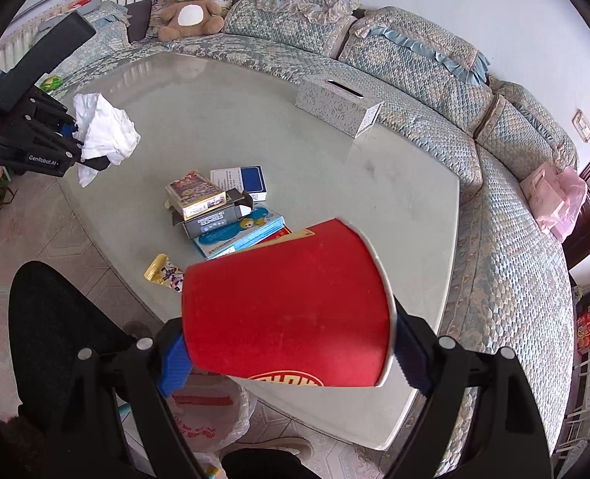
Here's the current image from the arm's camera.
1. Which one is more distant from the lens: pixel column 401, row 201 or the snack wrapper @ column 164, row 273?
Pixel column 401, row 201.
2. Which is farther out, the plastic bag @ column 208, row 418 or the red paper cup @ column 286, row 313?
The plastic bag.
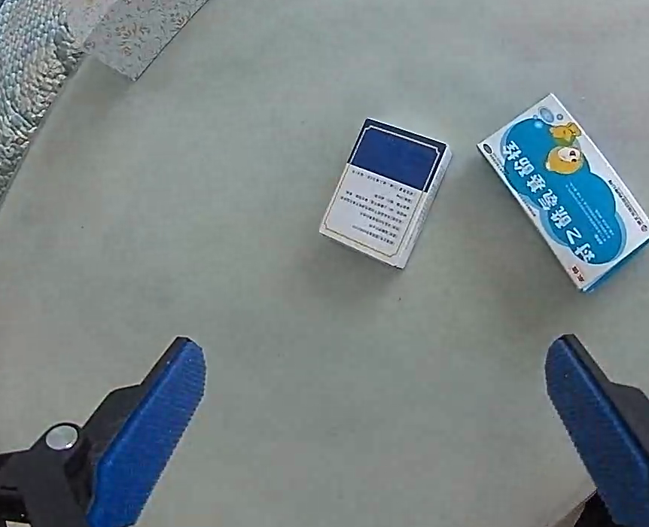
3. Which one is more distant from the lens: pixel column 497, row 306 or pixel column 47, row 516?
Pixel column 497, row 306.
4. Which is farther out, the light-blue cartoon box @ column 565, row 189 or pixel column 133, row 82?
Pixel column 133, row 82.
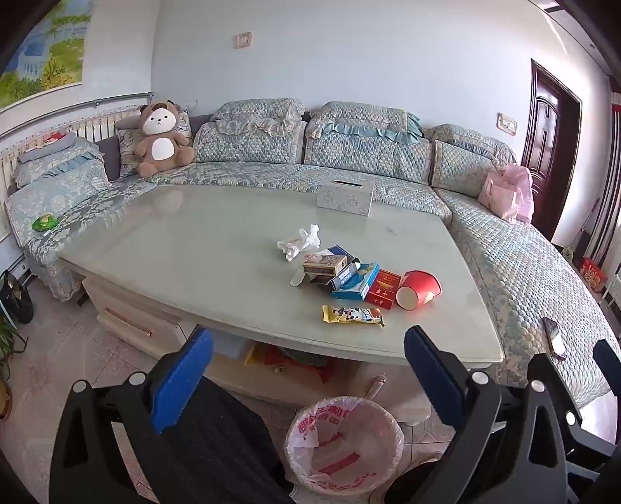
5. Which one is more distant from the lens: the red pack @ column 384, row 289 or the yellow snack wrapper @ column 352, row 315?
The red pack.
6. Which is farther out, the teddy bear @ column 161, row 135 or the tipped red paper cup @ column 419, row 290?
The teddy bear.
